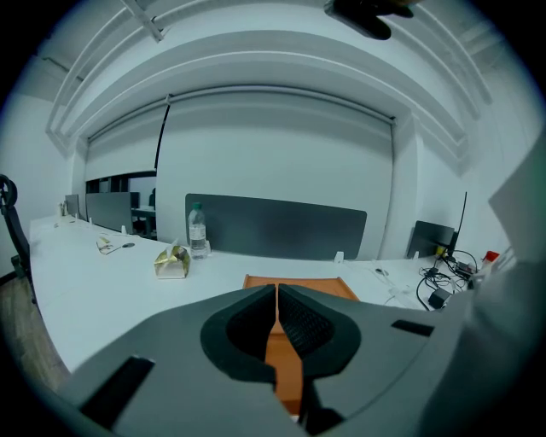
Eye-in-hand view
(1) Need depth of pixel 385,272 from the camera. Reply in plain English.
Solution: Pixel 385,272 sits about 0.477 meters away.
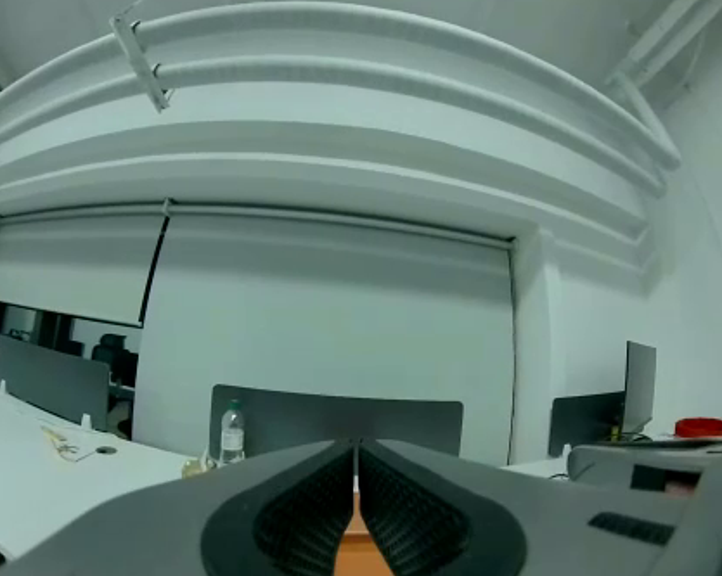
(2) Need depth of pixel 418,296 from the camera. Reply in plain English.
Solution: Pixel 418,296 sits about 1.194 meters away.
